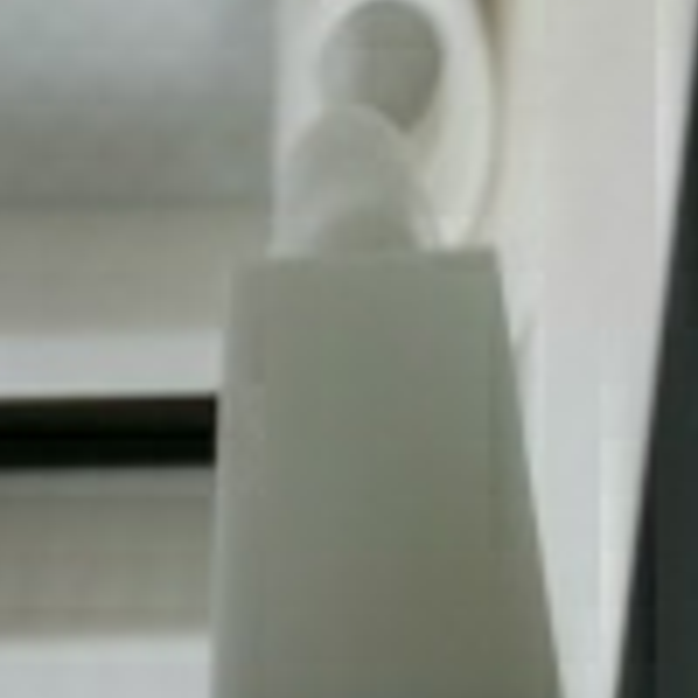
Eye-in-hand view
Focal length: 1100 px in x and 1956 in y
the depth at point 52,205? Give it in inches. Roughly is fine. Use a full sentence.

In this image, the depth of point 52,205 is roughly 8 inches.

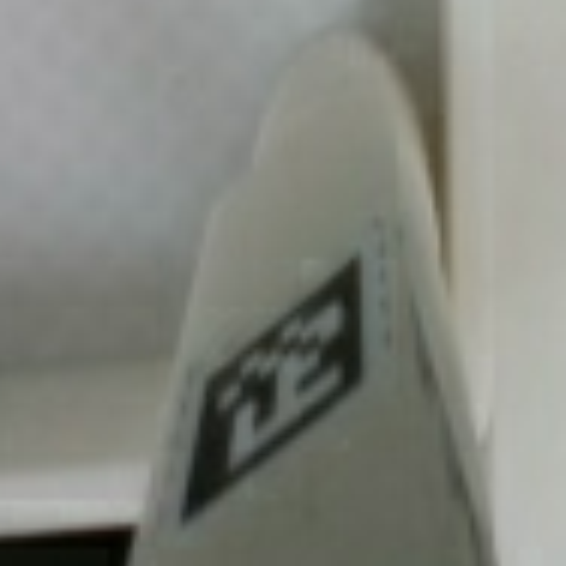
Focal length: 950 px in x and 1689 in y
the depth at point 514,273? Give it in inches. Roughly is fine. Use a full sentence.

In this image, the depth of point 514,273 is roughly 6 inches.

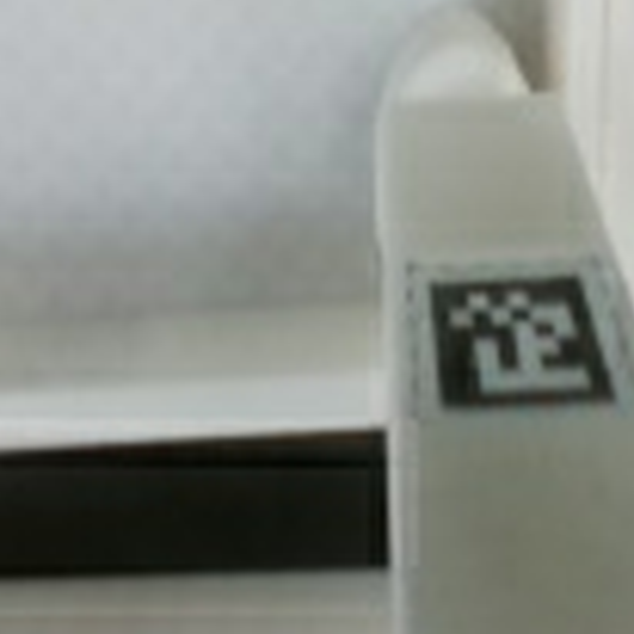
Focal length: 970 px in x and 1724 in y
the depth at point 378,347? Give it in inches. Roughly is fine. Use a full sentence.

In this image, the depth of point 378,347 is roughly 8 inches.

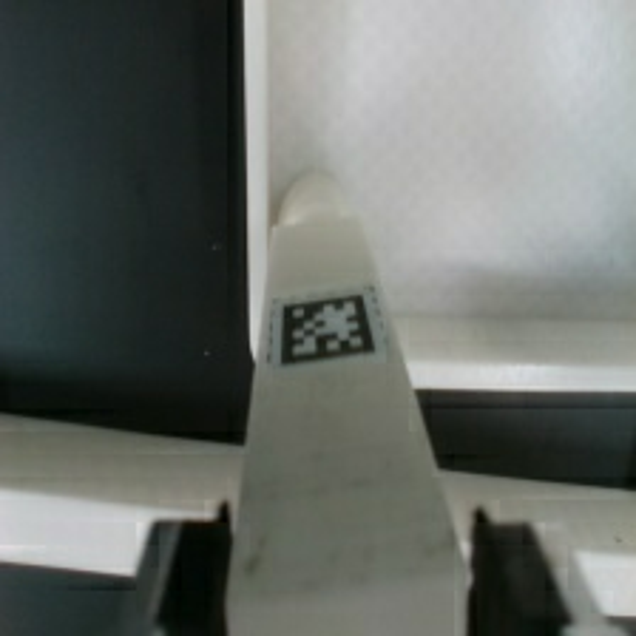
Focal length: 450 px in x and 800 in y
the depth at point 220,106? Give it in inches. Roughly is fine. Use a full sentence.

In this image, the depth of point 220,106 is roughly 7 inches.

